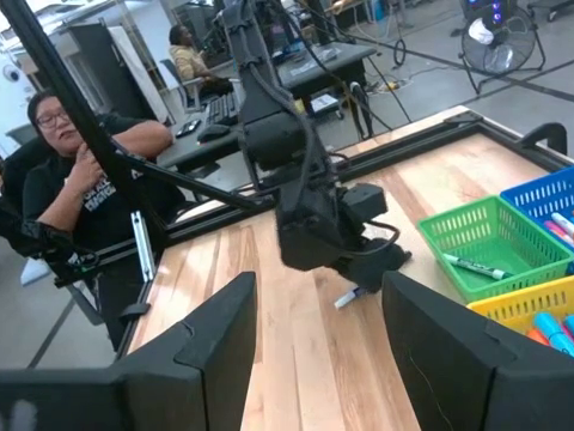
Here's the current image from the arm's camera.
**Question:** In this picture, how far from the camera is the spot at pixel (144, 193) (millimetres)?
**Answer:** 815 mm.

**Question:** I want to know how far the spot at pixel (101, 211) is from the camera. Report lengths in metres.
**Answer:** 0.942 m.

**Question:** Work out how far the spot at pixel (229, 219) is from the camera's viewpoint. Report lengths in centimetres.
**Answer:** 84.9 cm.

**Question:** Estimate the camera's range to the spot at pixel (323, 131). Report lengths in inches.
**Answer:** 133.8 in.

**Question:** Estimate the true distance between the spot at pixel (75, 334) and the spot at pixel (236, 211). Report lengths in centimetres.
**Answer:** 186.6 cm.

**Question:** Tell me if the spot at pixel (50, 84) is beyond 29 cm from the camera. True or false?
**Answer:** True.

